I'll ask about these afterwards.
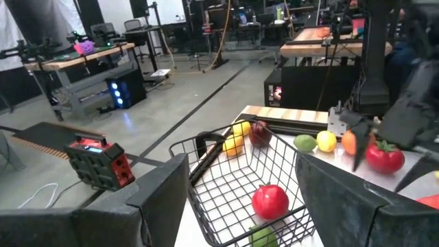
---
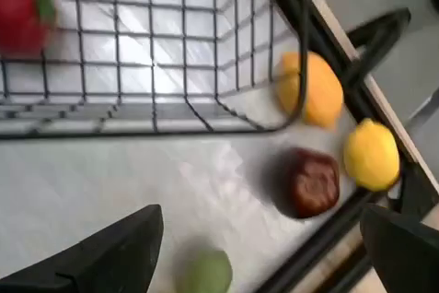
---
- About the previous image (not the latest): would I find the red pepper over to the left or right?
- right
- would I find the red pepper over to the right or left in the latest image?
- left
